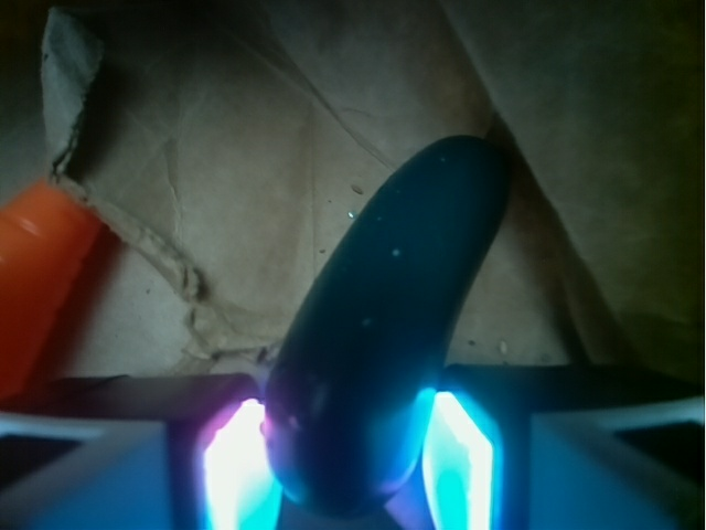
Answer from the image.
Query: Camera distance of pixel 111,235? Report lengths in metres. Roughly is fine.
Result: Maybe 0.07 m.
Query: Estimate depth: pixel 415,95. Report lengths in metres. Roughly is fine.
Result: Roughly 0.07 m from the viewpoint.
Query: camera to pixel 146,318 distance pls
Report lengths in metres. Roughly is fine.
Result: About 0.07 m.
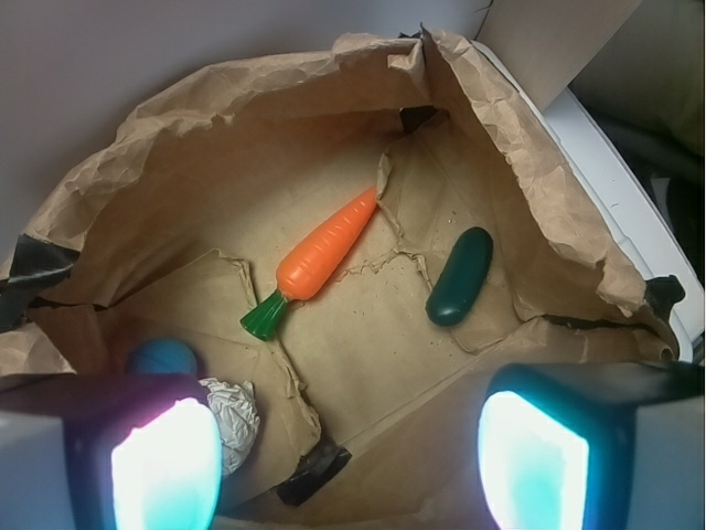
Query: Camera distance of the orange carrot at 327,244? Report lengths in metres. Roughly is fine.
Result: Maybe 0.22 m.
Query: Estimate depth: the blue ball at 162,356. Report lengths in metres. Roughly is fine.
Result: Roughly 0.20 m from the viewpoint.
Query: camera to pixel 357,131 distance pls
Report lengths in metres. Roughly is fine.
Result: About 0.23 m.
